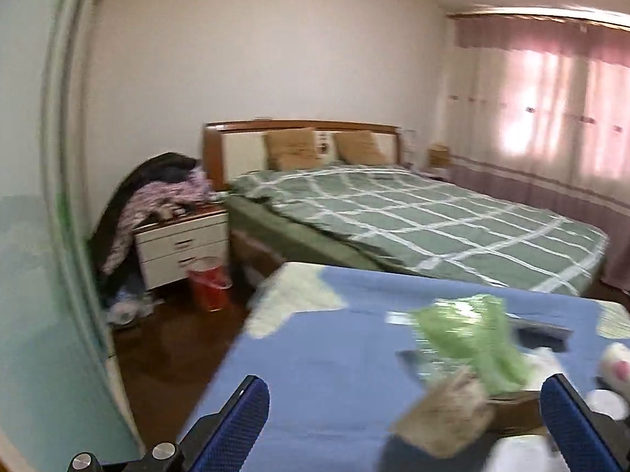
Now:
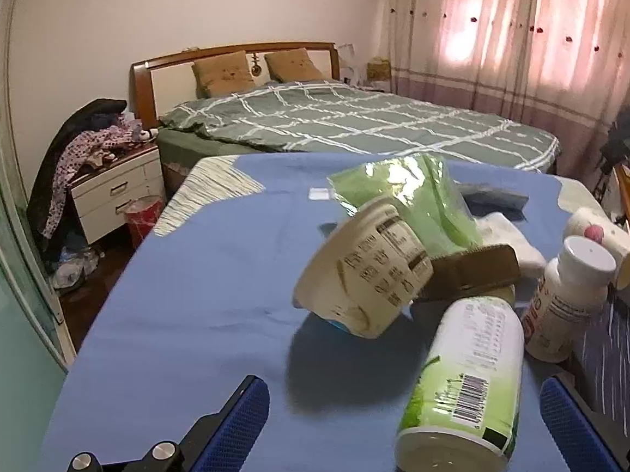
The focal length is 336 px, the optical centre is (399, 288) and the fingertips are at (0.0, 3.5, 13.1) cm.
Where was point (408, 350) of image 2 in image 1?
[466, 468]
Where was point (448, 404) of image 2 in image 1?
out of view
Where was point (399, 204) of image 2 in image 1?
[465, 345]
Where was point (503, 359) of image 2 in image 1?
out of view
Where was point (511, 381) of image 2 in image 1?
out of view
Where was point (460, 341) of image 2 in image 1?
[506, 470]
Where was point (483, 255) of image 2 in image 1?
[527, 404]
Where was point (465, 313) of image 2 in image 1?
[511, 449]
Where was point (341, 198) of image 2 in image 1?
[417, 332]
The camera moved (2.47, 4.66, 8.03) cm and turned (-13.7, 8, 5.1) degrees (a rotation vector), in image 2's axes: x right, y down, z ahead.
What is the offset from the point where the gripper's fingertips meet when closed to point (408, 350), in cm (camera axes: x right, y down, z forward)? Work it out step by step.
Match in image 1: (466, 468)
Lens distortion: too large to triangulate
Estimated depth ≈ 22.4 cm
Right of the camera = (x - centre x) · depth / focal length = (408 - 399) · 22.4 / 336 = 0.6 cm
Down from the camera = (y - centre y) · depth / focal length = (350 - 288) · 22.4 / 336 = 4.1 cm
From the fingertips = (right, down, depth) - fingertips = (0.6, 4.1, 22.4) - (0.0, 3.5, 13.1) = (0.6, 0.6, 9.3) cm
Between the fingers? no
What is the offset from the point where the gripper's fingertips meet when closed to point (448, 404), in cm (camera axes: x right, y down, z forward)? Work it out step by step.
Match in image 1: out of view, so can't triangulate
Estimated depth ≈ 13.0 cm
Right of the camera ≈ 2.0 cm
Down from the camera ≈ 4.7 cm
From the fingertips = (right, down, depth) - fingertips = (2.0, 4.7, 13.0) - (0.0, 3.5, 13.1) = (2.0, 1.2, -0.1) cm
Between the fingers? maybe
